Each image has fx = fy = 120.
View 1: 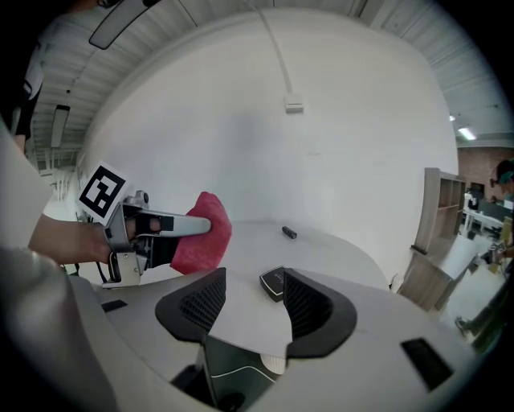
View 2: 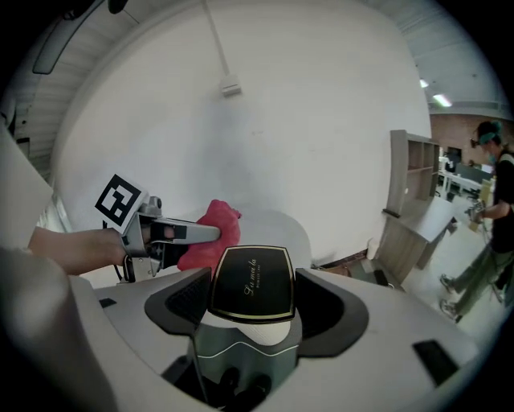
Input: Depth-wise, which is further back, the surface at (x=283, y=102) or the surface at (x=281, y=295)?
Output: surface at (x=283, y=102)
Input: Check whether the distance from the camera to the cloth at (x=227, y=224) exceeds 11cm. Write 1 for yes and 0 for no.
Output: 1
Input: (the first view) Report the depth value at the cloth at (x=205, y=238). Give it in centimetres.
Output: 18.0
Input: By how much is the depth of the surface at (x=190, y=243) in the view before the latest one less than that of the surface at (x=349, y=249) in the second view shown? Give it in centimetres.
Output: 63.9
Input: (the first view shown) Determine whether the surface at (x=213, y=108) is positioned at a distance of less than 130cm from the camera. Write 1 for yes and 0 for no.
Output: 1
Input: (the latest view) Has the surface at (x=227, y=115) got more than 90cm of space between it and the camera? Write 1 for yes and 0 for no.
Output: 0
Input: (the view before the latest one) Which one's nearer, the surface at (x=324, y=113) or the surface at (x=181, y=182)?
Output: surface at (x=324, y=113)
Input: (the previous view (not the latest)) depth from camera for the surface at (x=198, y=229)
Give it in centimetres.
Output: 17.1
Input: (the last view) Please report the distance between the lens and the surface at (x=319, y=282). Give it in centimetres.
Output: 7.2
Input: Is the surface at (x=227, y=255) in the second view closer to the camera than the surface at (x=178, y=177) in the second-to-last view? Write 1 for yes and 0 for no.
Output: 1
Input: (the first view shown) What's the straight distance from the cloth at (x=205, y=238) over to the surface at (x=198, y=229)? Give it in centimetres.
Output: 2.0
